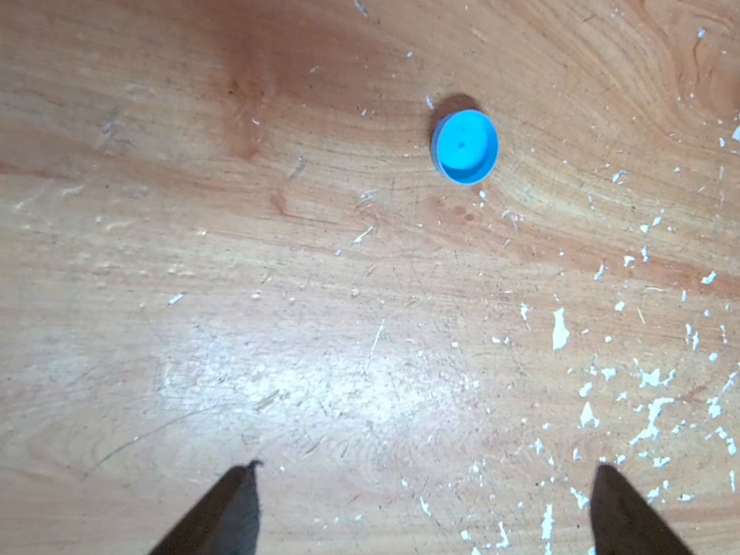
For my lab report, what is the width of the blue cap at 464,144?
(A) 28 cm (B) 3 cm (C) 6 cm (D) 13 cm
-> B
